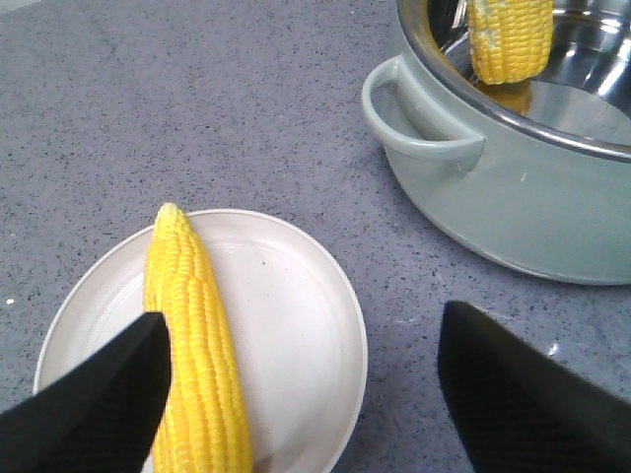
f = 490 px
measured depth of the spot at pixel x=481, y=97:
0.223 metres
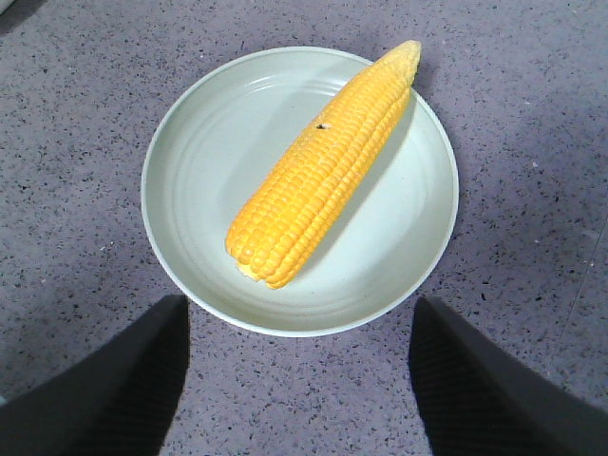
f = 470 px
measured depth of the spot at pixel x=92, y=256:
0.299 metres
